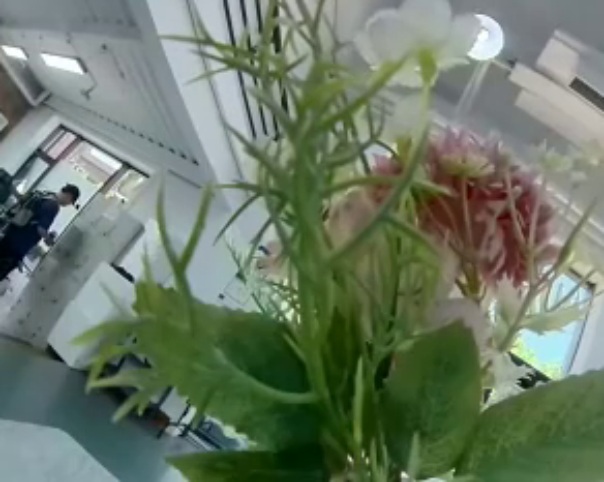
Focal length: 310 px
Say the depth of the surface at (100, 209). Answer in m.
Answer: 3.75
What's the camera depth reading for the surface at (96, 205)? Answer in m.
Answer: 3.79
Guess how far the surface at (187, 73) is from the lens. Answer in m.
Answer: 2.59
